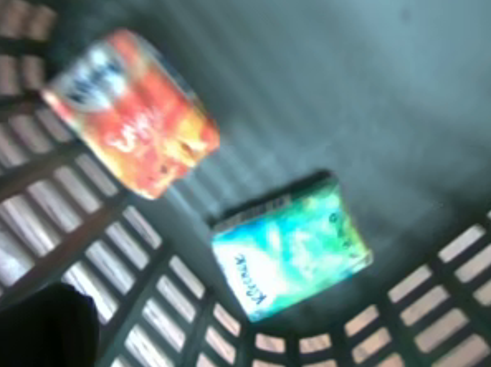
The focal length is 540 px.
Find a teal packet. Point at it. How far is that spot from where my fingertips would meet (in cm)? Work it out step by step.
Where the fingertips would meet: pixel (322, 317), depth ~ 9.5 cm
Teal packet: pixel (290, 248), depth ~ 28.4 cm
Ahead = object depth - fingertip depth = 28.4 - 9.5 = 18.9 cm
Right of the fingertips ~ -1.9 cm
Down from the fingertips ~ 3.1 cm
Straight-line distance = sqrt(ahead**2 + right**2 + down**2) = sqrt(18.9**2 + (-1.9)**2 + 3.1**2) = 19.2 cm
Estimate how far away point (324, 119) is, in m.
0.307
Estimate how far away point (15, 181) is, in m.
0.213
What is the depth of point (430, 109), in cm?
31.2
